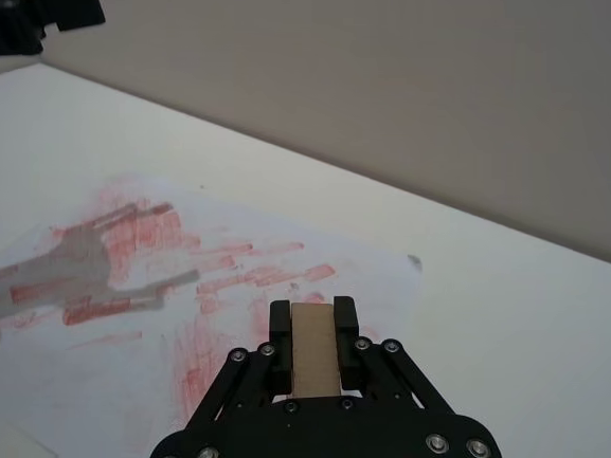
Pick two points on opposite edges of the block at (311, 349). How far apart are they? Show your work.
Actual size ~ 1.6 cm
Edges: (293, 350), (337, 349)
Size in pixels = sqrt((337 - 293)**2 + (350 - 349)**2) = 44 px
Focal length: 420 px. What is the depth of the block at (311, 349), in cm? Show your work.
Depth = focal length * actual size / size in pixels = 420 * 1.6 / 44 = 15.3 cm
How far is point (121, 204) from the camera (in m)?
0.364
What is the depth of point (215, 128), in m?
0.472
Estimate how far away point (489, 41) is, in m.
0.276
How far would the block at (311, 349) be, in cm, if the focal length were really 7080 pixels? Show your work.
Depth = focal length * actual size / size in pixels = 7080 * 1.6 / 44 = 257.5 cm
